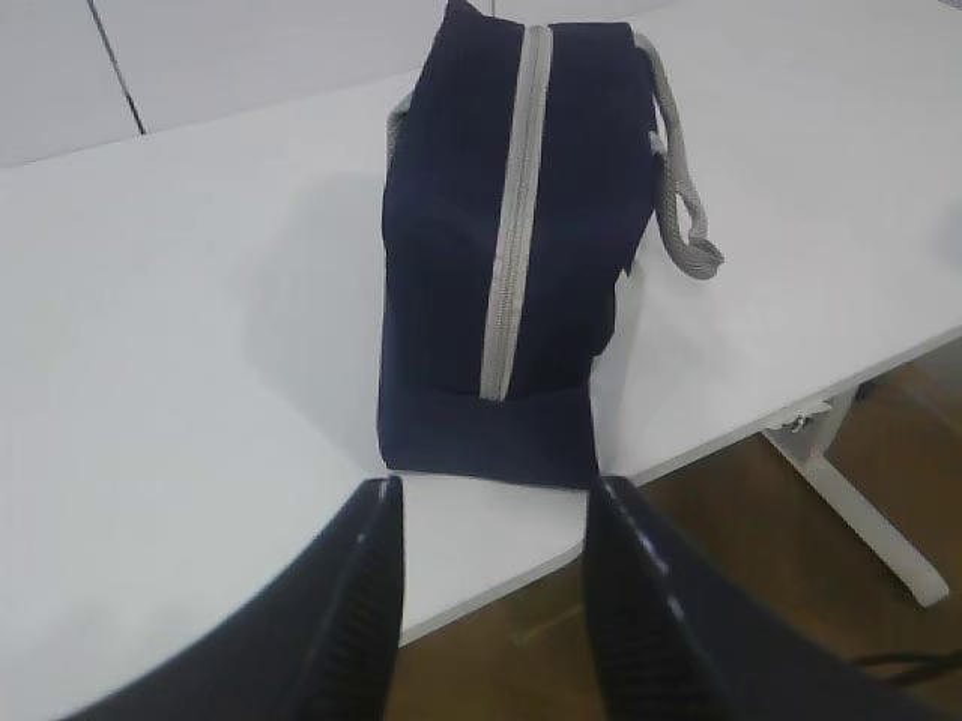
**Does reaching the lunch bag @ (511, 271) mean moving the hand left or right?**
Pretty sure it's right.

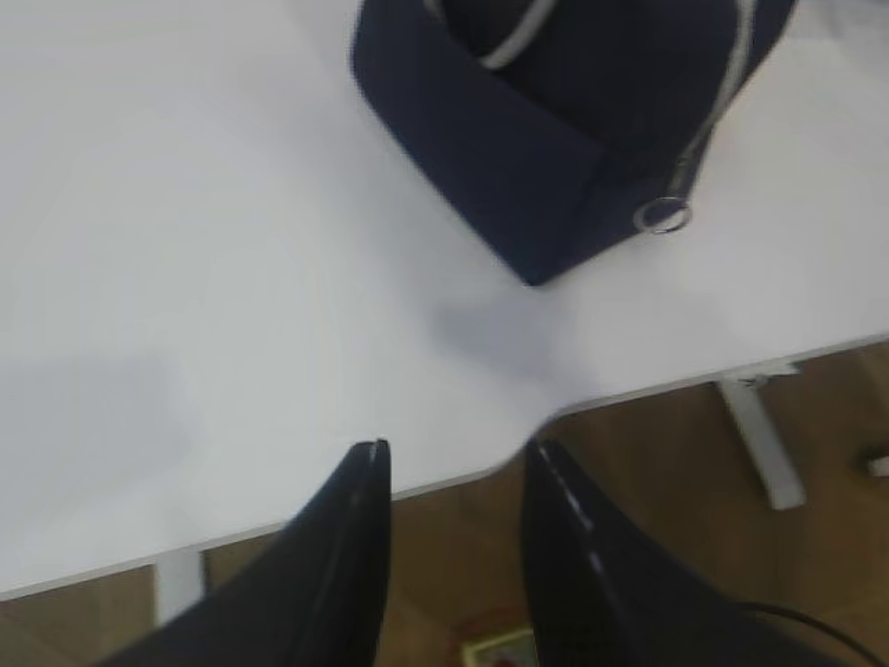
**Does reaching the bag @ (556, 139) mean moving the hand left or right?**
Pretty sure it's right.

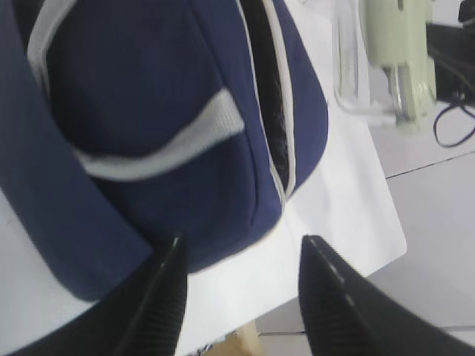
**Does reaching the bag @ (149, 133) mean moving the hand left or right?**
Pretty sure it's left.

